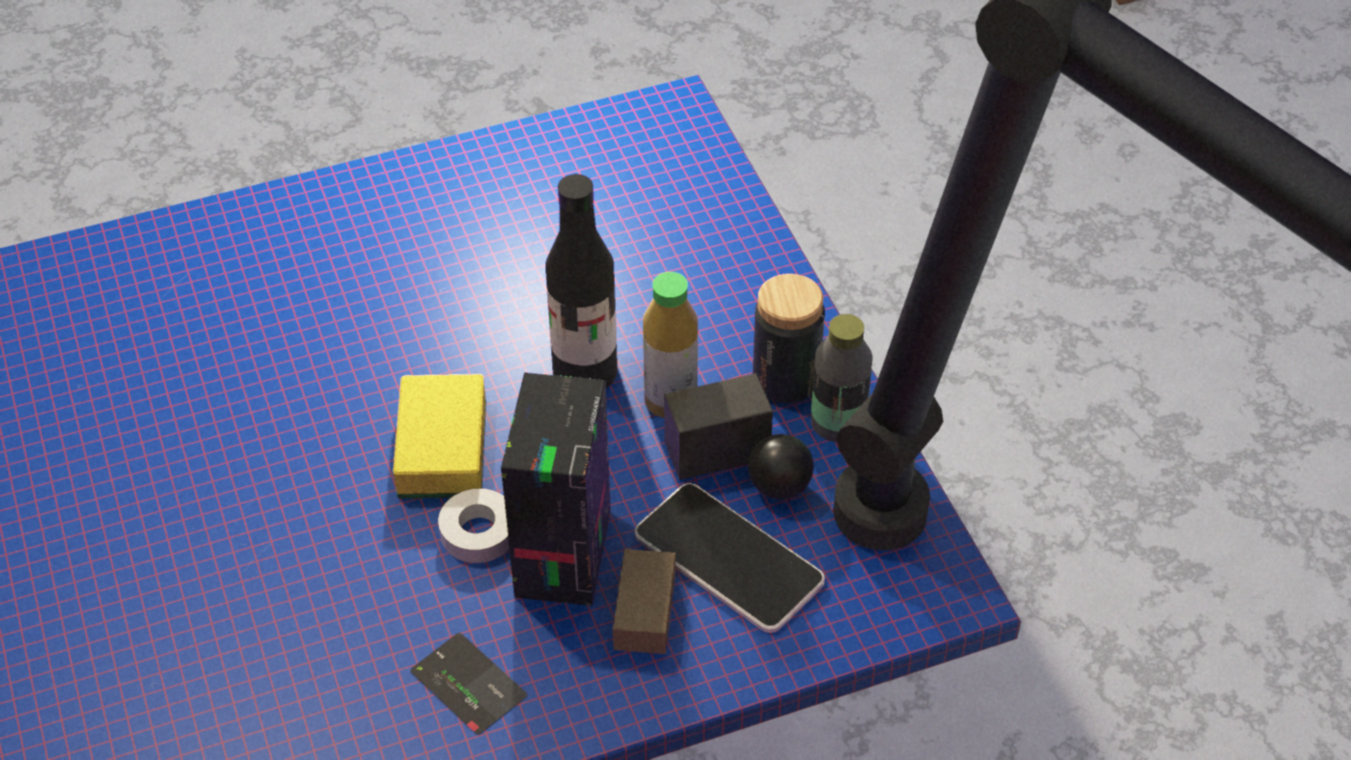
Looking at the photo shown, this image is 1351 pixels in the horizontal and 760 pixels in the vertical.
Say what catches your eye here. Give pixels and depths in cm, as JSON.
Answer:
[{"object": "card", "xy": [468, 683], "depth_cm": 167.2}, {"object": "bottle", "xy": [581, 289], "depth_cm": 177.4}]

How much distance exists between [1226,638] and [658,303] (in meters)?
1.20

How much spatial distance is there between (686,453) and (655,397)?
79 mm

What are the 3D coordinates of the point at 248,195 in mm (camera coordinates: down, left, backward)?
(-183, 424, -2052)

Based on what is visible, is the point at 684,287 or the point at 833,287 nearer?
the point at 684,287

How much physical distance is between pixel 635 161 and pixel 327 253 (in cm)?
32.3

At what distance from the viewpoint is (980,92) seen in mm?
1376

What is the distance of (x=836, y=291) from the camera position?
3050 millimetres

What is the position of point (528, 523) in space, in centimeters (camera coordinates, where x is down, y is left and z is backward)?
(11.4, 11.7, -164.8)

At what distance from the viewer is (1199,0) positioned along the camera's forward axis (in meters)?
3.50

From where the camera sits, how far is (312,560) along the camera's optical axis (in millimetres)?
1755

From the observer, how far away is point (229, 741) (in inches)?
64.49

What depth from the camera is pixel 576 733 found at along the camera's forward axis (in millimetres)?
1642

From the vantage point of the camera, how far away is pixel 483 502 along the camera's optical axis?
1771 millimetres

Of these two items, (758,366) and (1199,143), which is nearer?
(1199,143)

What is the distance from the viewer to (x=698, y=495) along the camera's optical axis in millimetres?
1790

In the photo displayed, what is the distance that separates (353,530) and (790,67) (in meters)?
1.80

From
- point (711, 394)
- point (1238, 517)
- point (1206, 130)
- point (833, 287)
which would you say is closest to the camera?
point (1206, 130)
